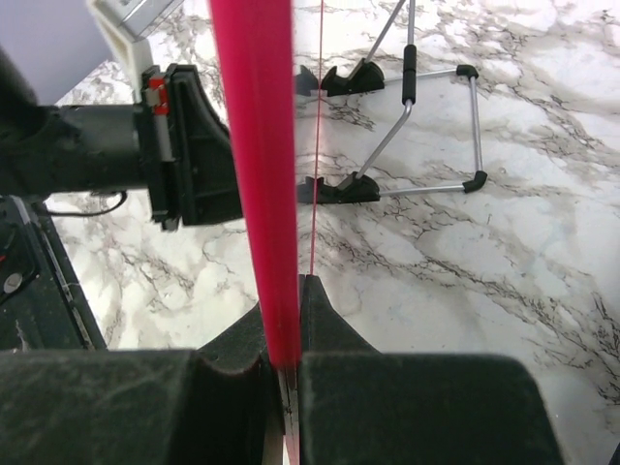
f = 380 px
Q: Estimate depth: the point at (464,190). Measure in millimetres. Digits only.
A: 351
Q: Tell me the distance from the viewpoint to the point at (139,46). Measure in millimetres. Digits only.
A: 206
Q: Distance from camera to the point at (119,271) minus distance to the point at (581,287): what is it? Measure in millimetres. Digits only.
A: 167
Q: Depth estimate for the point at (360,284), please. Measure in millimetres. Digits only.
A: 348
